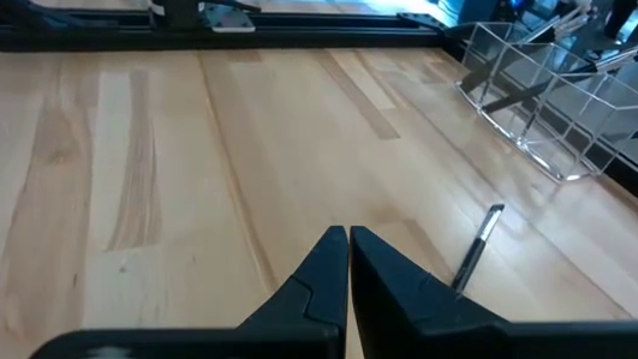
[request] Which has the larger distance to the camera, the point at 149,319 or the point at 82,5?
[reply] point at 82,5
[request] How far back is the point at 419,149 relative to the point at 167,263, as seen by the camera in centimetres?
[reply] 13
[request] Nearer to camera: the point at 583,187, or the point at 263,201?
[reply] point at 263,201
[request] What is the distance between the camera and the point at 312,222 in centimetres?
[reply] 27
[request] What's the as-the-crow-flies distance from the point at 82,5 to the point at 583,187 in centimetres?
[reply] 58
